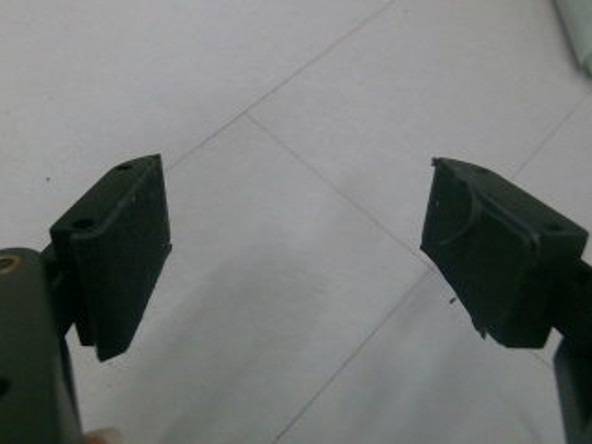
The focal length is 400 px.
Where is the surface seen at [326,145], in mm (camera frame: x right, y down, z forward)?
(11, -29, 154)

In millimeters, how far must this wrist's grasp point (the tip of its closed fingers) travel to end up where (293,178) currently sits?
41

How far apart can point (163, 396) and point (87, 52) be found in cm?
15.0

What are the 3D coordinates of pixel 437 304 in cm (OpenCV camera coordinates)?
(4.4, 2.6, 12.9)

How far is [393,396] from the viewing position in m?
0.117

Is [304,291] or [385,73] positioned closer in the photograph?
[304,291]

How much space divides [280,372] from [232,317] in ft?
0.073

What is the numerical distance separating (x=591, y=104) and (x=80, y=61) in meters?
0.213

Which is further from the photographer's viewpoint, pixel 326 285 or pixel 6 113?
pixel 6 113

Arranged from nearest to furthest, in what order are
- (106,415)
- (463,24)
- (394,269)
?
(106,415), (394,269), (463,24)

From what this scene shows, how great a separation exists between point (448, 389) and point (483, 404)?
0.010 m

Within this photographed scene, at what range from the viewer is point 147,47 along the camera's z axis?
176 millimetres

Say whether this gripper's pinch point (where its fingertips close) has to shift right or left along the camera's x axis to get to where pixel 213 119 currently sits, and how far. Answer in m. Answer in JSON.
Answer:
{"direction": "left", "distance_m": 0.031}

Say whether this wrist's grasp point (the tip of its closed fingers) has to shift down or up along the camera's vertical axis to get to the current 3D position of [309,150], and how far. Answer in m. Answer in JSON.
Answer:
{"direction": "up", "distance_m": 0.022}

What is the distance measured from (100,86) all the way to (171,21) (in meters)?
0.047

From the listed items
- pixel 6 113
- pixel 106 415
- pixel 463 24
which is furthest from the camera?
pixel 463 24

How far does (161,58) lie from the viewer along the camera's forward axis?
173mm

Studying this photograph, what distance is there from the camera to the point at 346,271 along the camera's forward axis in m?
0.133

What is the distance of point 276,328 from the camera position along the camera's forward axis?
0.124 m

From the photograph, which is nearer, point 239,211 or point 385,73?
point 239,211

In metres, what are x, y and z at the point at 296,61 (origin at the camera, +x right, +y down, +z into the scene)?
(0.000, -0.069, 0.173)

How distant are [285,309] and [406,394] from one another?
4.2 cm

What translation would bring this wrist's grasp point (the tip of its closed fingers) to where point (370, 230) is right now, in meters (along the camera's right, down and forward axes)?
(0.028, 0.007, 0.032)

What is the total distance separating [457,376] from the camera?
0.120 metres

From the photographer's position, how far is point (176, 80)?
16.7 cm

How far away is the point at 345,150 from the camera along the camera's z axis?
0.153 meters

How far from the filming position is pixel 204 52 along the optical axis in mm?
174
